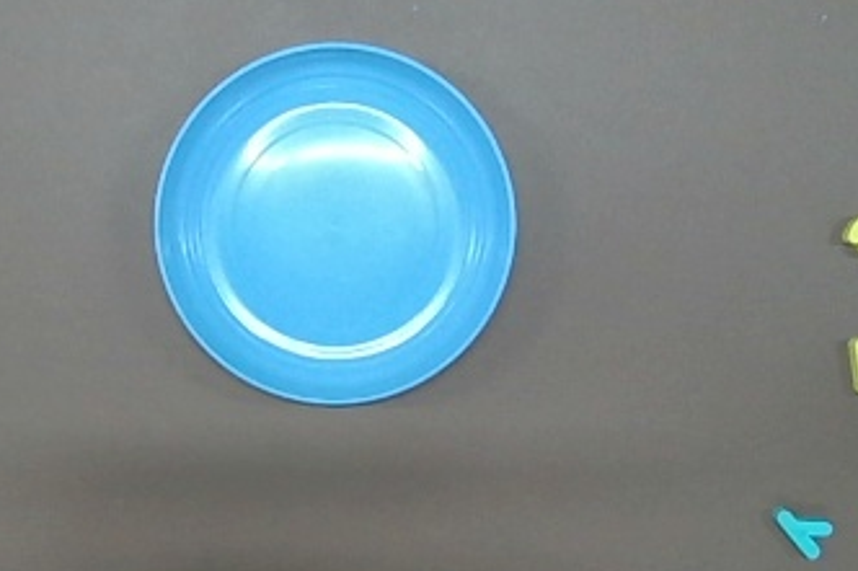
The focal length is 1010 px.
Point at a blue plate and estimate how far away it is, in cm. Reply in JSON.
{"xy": [337, 223], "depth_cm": 56.3}
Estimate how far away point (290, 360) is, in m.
0.564
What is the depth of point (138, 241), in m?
0.577
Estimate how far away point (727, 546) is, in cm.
57.9
